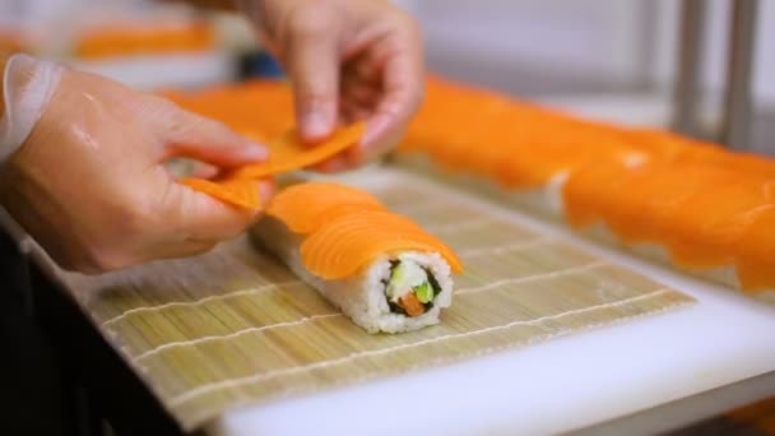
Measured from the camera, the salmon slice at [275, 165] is 26.3 inches away.
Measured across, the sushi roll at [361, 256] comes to 1.8 inches.
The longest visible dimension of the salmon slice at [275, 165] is 3.5 inches.
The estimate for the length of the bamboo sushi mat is 9.9 inches.
